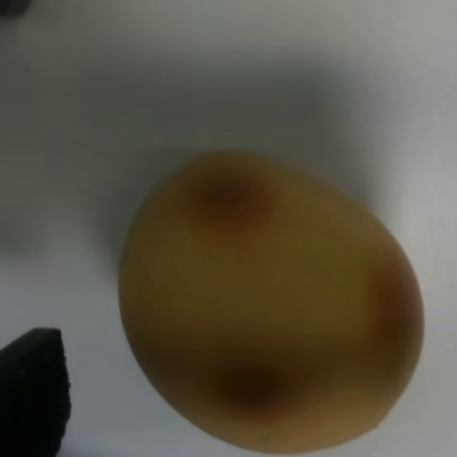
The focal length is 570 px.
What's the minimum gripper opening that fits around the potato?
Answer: 7.3 centimetres
